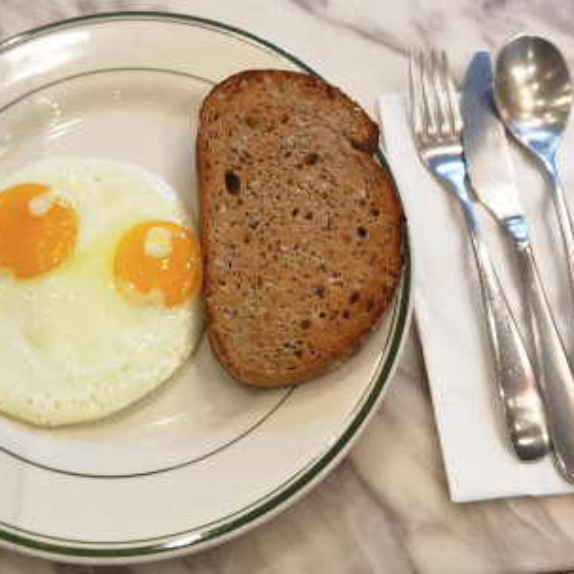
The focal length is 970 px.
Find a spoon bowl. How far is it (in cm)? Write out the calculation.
Location: (533, 91)
Opposite edges: (523, 35), (544, 158)
Size in the image = sqrt((544 - 523)^2 + (158 - 35)^2) = 125 px
True size: about 6.2 cm
Distance = focal length * true size / size in the image = 970 * 6.2 / 125 = 48.1 cm
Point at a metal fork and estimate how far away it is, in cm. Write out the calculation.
Location: (501, 321)
Opposite edges: (421, 55), (538, 457)
Size in the image = sqrt((538 - 421)^2 + (457 - 55)^2) = 419 px
True size: about 18.6 cm
Distance = focal length * true size / size in the image = 970 * 18.6 / 419 = 43.1 cm
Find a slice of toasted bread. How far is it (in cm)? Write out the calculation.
Location: (292, 226)
Opposite edges: (281, 71), (300, 381)
Size in the image = sqrt((300 - 281)^2 + (381 - 71)^2) = 311 px
True size: about 14.0 cm
Distance = focal length * true size / size in the image = 970 * 14.0 / 311 = 43.7 cm
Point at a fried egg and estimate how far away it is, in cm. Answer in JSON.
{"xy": [69, 290], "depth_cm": 44.7}
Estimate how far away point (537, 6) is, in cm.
53.1
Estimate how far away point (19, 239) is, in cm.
45.1
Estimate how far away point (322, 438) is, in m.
0.395
